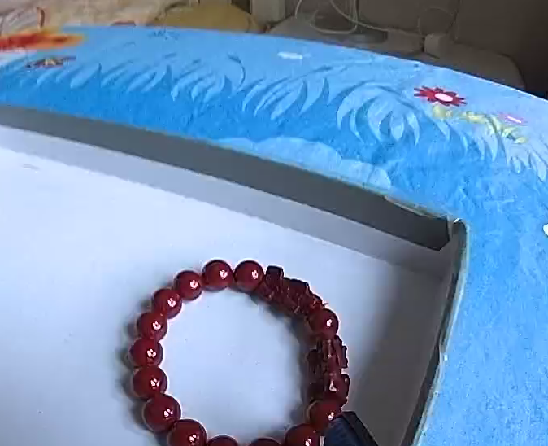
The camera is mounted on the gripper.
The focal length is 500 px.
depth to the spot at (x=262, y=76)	370 millimeters
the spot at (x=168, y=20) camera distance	987 millimeters
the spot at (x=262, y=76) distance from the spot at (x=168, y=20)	722 millimeters
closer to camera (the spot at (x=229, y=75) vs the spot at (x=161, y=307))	the spot at (x=161, y=307)
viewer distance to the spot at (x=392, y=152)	290 millimeters
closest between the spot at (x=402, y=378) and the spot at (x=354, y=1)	the spot at (x=402, y=378)
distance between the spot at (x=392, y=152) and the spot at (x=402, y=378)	159 millimeters
